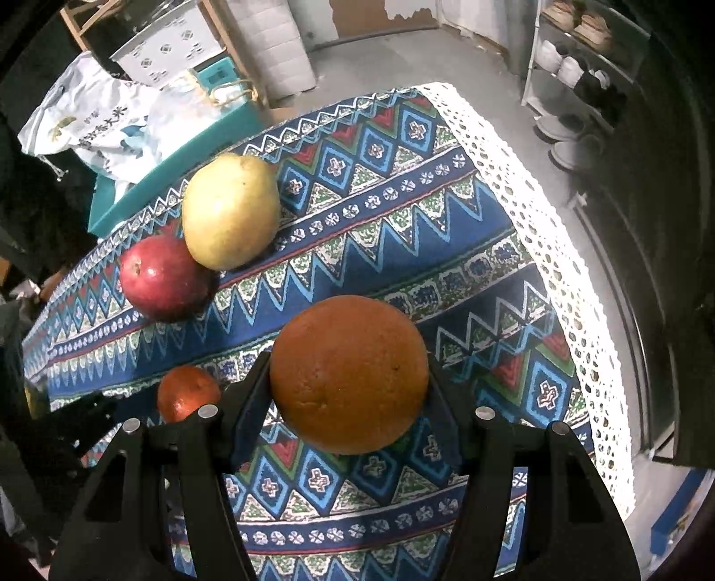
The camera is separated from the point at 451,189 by 0.167m.
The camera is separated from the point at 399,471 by 0.132m.
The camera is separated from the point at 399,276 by 0.169m.
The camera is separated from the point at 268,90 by 0.797m.
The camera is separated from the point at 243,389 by 0.085m.
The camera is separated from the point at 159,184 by 0.328m.
